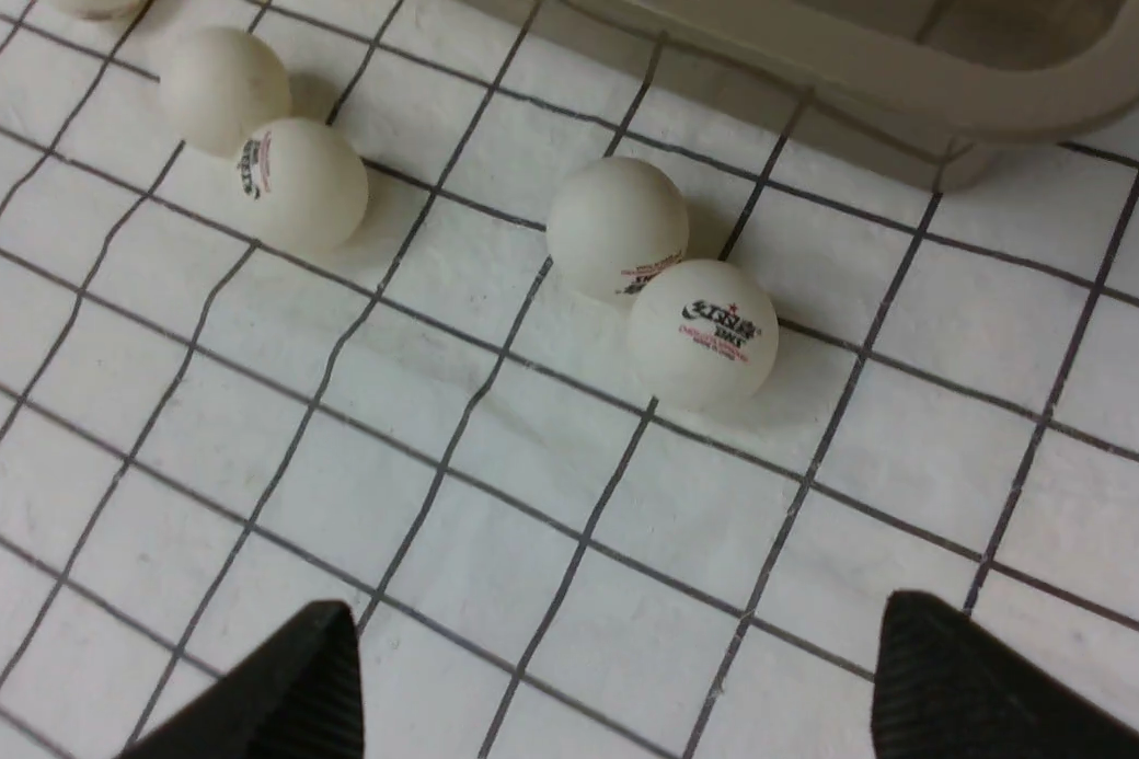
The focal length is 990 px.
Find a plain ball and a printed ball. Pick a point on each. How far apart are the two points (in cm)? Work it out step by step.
Plain ball: at (620, 226), depth ≈ 26.5 cm
Printed ball: at (703, 321), depth ≈ 24.7 cm
Offset in the image plane ≈ 3.4 cm
Depth offset = 26.5 - 24.7 = 1.8 cm
Total distance = √(offset in the image plane² + depth offset²) = √(3.4² + 1.8²) = 3.8 cm
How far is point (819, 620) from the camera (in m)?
0.26
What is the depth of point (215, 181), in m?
0.34
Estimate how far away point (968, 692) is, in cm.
9.2
